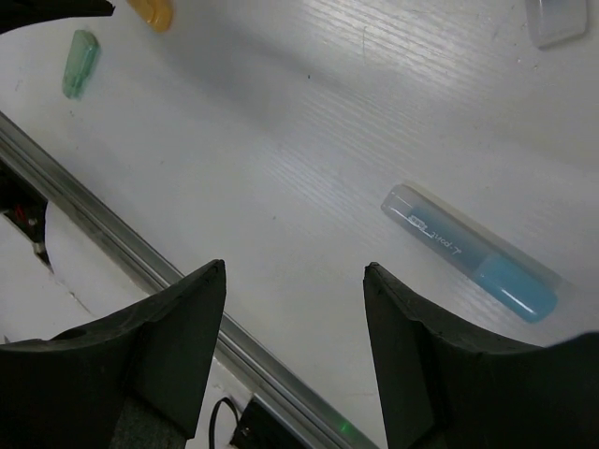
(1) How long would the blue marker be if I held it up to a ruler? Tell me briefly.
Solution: 11.8 cm or so.
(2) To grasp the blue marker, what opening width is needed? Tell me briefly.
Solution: Probably around 2.3 cm.
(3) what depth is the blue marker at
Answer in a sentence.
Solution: I'd say 21.8 cm.
